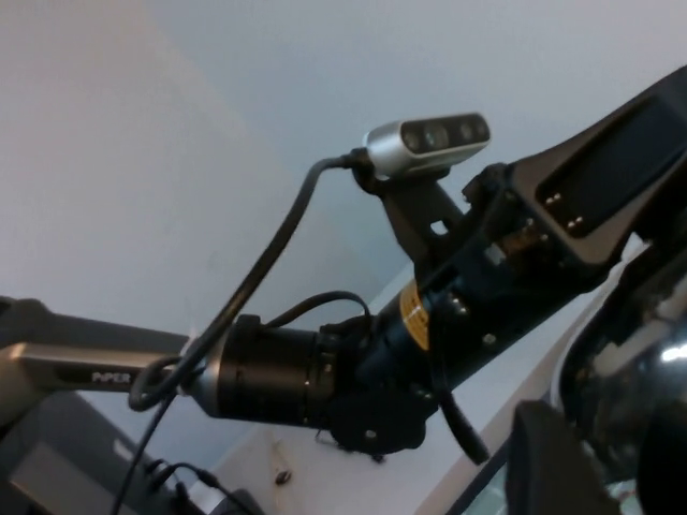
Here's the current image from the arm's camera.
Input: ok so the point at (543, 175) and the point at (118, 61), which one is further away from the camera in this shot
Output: The point at (118, 61).
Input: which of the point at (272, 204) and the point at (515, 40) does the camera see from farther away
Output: The point at (272, 204).
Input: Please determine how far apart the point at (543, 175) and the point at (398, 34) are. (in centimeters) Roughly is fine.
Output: Around 65 centimeters.
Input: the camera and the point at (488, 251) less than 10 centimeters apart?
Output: Nope.
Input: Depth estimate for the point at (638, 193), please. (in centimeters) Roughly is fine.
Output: Around 25 centimeters.
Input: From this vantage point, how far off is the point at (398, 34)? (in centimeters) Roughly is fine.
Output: Around 85 centimeters.
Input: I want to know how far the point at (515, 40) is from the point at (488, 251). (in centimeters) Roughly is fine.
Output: Around 57 centimeters.
